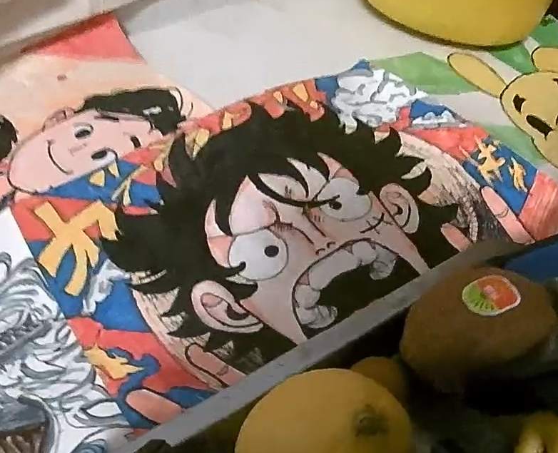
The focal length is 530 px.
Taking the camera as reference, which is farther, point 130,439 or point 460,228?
point 460,228

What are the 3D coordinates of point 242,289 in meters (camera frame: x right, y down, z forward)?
(-0.017, 0.029, 0.244)

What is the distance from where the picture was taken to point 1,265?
0.244m

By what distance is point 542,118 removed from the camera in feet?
1.198

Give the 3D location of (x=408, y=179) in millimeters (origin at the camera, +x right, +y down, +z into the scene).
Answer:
(75, -29, 302)

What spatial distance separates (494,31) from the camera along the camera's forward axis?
0.397 meters

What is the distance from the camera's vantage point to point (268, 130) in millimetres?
317

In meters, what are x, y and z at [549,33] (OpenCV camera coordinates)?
(0.263, -0.204, 0.456)

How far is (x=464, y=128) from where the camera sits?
1.051 feet

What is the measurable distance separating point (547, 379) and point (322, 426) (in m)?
0.079

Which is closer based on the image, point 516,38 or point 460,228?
point 460,228

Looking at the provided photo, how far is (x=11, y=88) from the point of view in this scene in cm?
34.9

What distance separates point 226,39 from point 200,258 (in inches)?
8.93

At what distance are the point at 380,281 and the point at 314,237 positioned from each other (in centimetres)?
4.0

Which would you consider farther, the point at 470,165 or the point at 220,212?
the point at 470,165

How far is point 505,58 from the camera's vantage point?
42.1 cm

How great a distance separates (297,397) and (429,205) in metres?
0.177

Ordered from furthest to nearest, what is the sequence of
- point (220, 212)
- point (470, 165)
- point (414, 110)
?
point (414, 110), point (470, 165), point (220, 212)

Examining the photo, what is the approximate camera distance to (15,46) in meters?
0.348

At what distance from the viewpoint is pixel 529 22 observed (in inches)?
15.64

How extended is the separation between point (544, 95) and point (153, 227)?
325 mm

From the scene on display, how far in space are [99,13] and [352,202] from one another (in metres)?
0.262

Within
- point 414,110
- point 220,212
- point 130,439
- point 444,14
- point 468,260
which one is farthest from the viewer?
point 444,14
